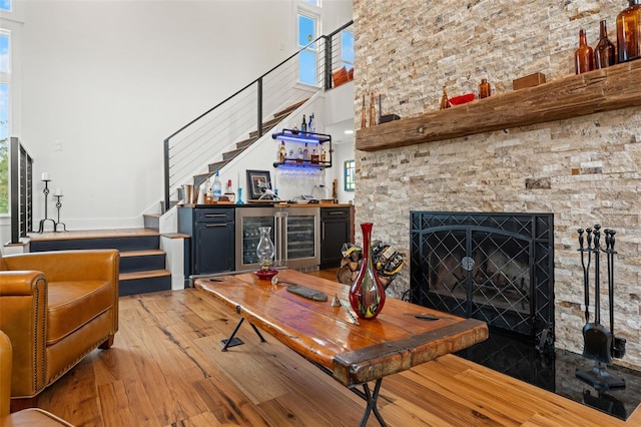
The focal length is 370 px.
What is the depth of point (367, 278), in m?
1.501
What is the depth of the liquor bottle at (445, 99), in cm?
298.2
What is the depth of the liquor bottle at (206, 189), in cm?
461.7
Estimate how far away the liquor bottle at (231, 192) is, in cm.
501.8
